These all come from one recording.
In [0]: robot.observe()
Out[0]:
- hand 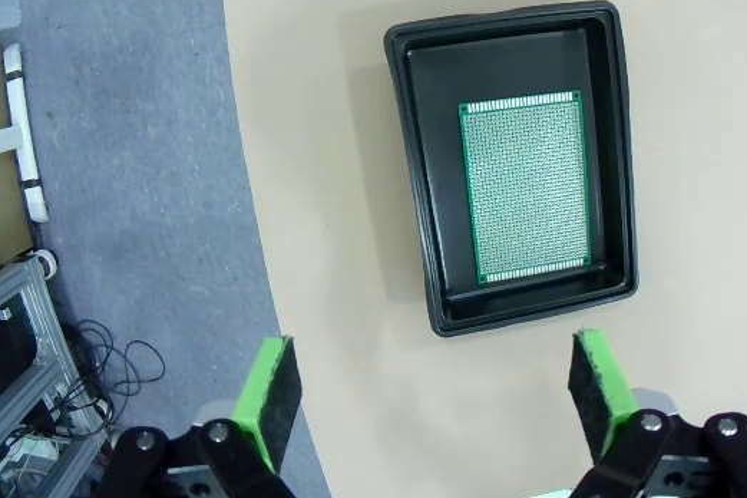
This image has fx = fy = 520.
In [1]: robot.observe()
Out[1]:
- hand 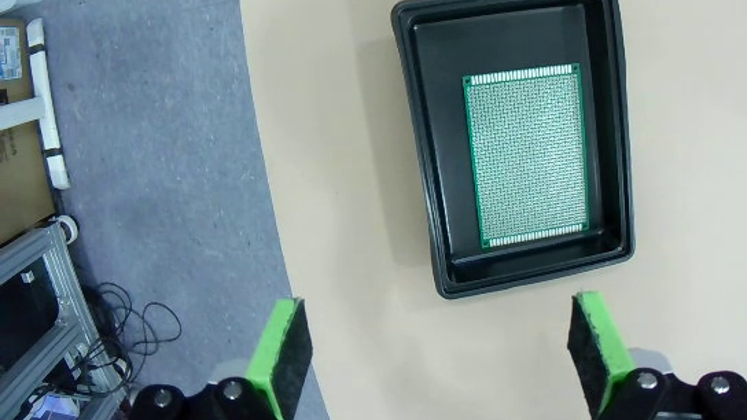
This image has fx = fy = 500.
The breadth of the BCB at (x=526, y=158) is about 77 mm.
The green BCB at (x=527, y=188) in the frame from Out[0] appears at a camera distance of 327 mm.
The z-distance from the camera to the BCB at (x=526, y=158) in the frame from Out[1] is 327 mm.
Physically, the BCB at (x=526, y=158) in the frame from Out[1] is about 117 mm in length.
